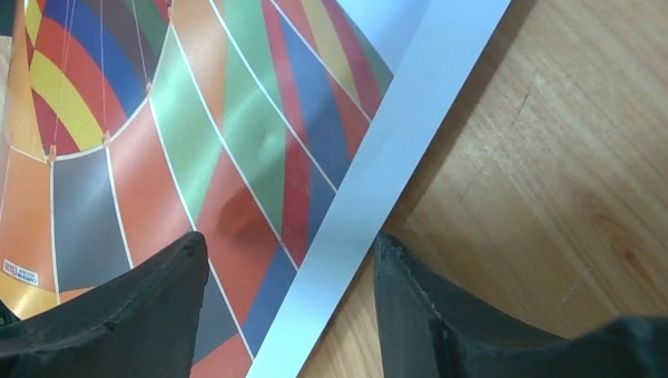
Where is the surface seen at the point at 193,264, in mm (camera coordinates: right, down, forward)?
(-39, 21, 129)

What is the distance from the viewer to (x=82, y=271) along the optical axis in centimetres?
21.6

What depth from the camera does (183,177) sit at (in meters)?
0.18

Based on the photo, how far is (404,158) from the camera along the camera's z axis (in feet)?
0.44

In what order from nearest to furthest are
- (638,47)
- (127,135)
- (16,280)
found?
(638,47) → (127,135) → (16,280)

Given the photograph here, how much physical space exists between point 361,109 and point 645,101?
68 millimetres

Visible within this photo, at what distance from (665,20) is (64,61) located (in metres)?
0.22

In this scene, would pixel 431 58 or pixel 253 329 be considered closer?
pixel 431 58

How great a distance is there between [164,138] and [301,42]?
7.4cm

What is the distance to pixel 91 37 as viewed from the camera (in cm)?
19.8

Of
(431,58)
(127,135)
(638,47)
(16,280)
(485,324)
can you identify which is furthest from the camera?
(16,280)

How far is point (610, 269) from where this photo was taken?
11.0cm

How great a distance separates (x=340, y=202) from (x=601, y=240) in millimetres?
70

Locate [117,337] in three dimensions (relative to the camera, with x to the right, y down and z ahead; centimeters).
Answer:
(-3.7, 2.5, 7.9)

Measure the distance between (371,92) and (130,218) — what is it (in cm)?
12.3

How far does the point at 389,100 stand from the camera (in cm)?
13.4

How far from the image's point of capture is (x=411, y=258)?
4.66 inches

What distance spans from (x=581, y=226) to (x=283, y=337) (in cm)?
10.8

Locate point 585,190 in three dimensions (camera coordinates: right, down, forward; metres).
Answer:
(0.056, 0.000, 0.111)

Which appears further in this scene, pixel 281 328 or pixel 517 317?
pixel 281 328

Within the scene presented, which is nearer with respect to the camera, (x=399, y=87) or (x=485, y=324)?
(x=485, y=324)

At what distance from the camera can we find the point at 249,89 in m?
0.16

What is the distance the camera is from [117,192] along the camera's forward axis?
202 millimetres
